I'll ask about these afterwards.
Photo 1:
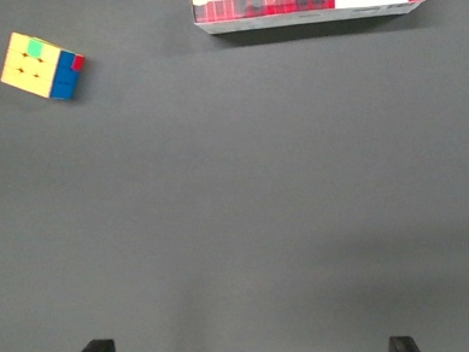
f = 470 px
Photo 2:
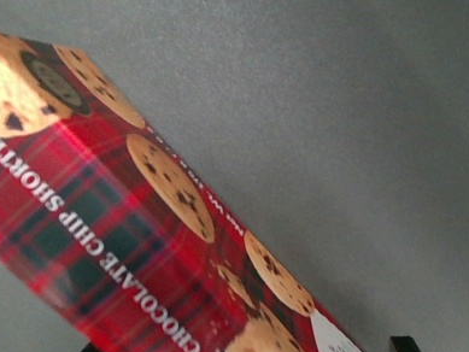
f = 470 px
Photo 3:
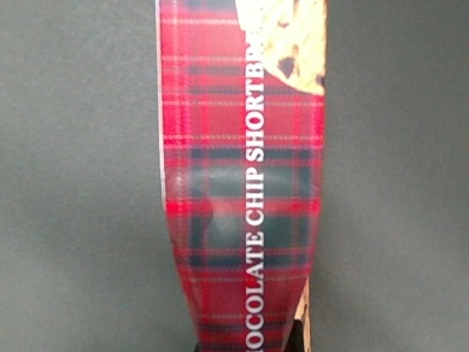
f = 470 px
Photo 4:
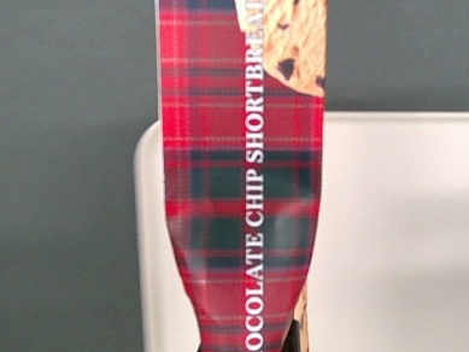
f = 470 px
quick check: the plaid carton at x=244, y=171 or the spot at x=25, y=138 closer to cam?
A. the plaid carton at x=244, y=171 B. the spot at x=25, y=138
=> A.
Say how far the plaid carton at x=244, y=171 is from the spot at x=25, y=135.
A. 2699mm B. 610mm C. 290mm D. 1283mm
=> C.
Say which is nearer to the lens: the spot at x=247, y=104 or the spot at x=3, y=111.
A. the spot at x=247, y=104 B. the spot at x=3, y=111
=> A.
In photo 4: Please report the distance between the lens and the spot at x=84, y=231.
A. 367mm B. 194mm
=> A.
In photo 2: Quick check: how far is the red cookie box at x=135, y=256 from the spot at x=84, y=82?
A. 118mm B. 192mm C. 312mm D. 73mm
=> D.
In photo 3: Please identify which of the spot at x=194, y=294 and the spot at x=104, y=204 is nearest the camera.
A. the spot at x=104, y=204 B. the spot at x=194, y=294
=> B.
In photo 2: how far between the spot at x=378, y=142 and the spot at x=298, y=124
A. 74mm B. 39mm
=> B.
